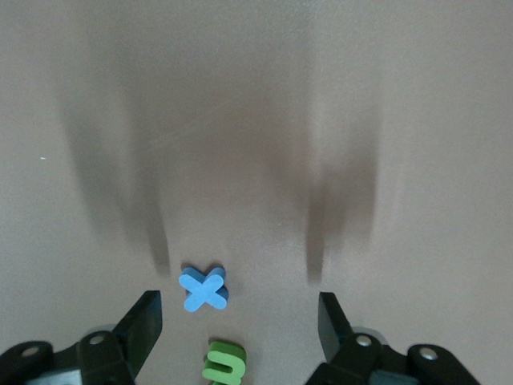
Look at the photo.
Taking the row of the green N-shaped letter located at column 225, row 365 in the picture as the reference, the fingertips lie above it.
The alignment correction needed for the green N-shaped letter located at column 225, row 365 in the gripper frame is 1.0 cm to the left and 4.3 cm down.
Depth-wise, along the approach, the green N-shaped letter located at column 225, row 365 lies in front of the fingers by 2.0 cm.
